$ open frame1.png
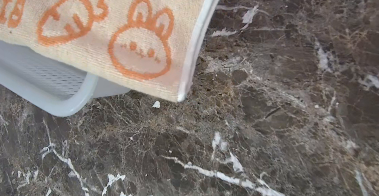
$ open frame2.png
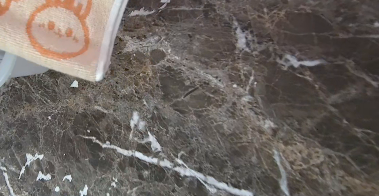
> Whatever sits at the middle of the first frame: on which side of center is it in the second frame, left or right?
Left
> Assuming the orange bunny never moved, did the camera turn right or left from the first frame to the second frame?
Right
